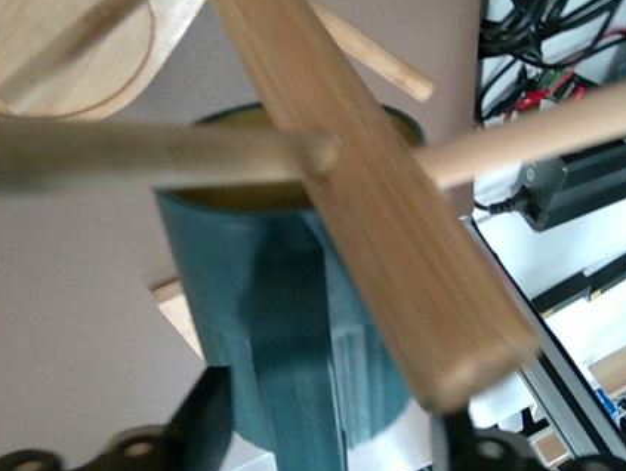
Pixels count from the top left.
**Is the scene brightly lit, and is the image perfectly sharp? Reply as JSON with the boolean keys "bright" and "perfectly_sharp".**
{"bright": true, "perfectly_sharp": false}

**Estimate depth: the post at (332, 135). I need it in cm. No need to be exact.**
I'd say 12 cm.

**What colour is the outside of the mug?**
Teal blue

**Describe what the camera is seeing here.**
A wooden post with pegs sticking out of it crosses in front of a mug on a plain tabletop. A round wooden piece is in the upper left corner, and cables and black equipment are on the right. Dark gripper parts show along the bottom edge.

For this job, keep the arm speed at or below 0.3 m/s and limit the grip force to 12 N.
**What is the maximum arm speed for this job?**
0.3 m/s

